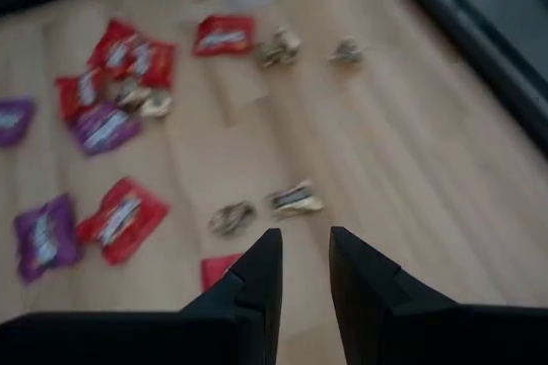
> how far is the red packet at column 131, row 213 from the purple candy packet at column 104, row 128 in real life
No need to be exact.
Approximately 12 centimeters.
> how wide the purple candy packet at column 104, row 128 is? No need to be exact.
Approximately 7 centimeters.
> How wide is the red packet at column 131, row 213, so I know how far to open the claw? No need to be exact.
Approximately 7 centimeters.
